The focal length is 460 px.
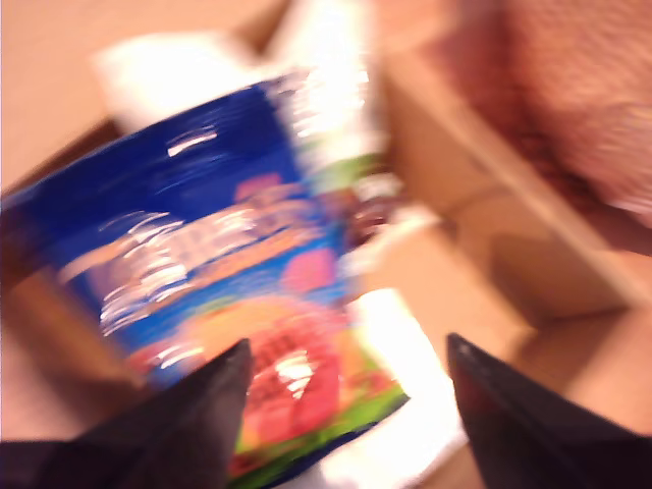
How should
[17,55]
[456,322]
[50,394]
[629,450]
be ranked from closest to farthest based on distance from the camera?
[629,450] < [17,55] < [50,394] < [456,322]

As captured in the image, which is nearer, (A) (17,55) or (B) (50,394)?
(A) (17,55)

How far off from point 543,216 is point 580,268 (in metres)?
0.028

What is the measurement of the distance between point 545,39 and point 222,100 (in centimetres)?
16.9

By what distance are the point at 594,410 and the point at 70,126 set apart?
0.278 metres

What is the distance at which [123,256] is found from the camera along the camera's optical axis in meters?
0.171

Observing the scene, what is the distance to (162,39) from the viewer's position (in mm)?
180

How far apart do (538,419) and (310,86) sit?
0.156 m

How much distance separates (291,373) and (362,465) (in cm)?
6.3

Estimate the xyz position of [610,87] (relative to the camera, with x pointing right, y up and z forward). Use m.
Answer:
(0.124, 0.073, 0.207)

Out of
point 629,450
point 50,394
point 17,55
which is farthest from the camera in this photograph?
point 50,394

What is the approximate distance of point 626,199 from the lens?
234mm

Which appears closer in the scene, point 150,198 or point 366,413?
point 150,198

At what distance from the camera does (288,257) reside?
0.612 ft

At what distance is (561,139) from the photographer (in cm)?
25.2

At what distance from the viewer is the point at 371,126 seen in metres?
0.203

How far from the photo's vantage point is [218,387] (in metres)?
0.104

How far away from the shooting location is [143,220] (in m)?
0.170

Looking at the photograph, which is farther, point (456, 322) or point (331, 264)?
point (456, 322)

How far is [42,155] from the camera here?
0.172m

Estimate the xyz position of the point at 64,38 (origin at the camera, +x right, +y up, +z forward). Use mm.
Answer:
(-100, 79, 172)

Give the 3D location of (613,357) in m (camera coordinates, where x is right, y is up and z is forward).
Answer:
(0.116, -0.044, 0.192)

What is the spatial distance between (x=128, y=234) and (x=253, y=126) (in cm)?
6.1
